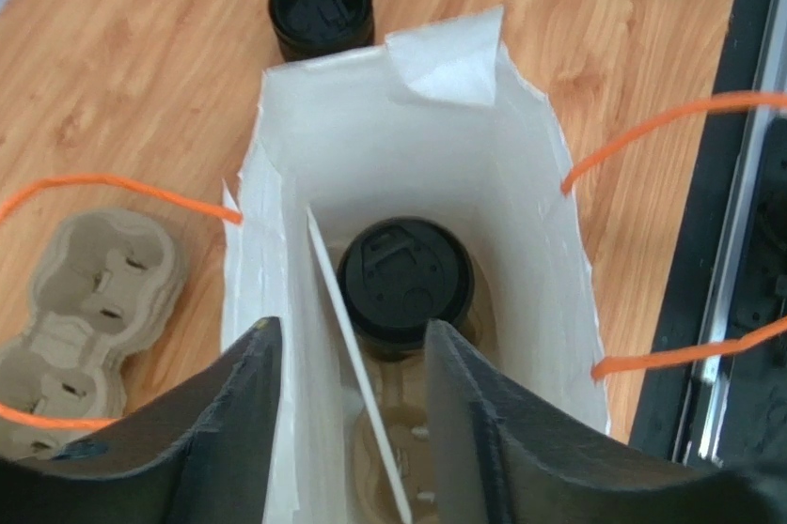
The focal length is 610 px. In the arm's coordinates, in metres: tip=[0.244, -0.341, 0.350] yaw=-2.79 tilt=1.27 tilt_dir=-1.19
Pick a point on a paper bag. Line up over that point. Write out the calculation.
Paper bag: at (408, 130)
Where the gripper would land: (402, 455)
Gap right in the image ≈ 0.012 m
Gap up in the image ≈ 0.152 m
Image right, in the arm's axes = (cos(yaw), sin(yaw)) = (cos(-2.79), sin(-2.79)) = (-0.939, -0.344)
Image up, in the arm's axes = (-sin(yaw), cos(yaw)) = (0.344, -0.939)
Move = gap right × image right + gap up × image up = 0.012 × (-0.939, -0.344) + 0.152 × (0.344, -0.939) = (0.041, -0.147) m
Goal = tip + move = (0.244, -0.341) + (0.041, -0.147) = (0.285, -0.488) m
Length of the move = √(0.041² + (-0.147)²) = 0.153 m
Lined up to begin with (within 0.02 m)? 0.153 ≥ 0.02, so no
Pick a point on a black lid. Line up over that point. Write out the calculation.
Black lid: at (404, 273)
Where the gripper would land: (402, 455)
Gap right in the image ≈ 0.007 m
Gap up in the image ≈ 0.100 m
Image right, in the arm's axes = (cos(yaw), sin(yaw)) = (cos(-2.79), sin(-2.79)) = (-0.939, -0.344)
Image up, in the arm's axes = (-sin(yaw), cos(yaw)) = (0.344, -0.939)
Move = gap right × image right + gap up × image up = 0.007 × (-0.939, -0.344) + 0.100 × (0.344, -0.939) = (0.028, -0.096) m
Goal = tip + move = (0.244, -0.341) + (0.028, -0.096) = (0.272, -0.437) m
Length of the move = √(0.028² + (-0.096)²) = 0.100 m
Lined up to begin with (within 0.02 m)? 0.100 ≥ 0.02, so no
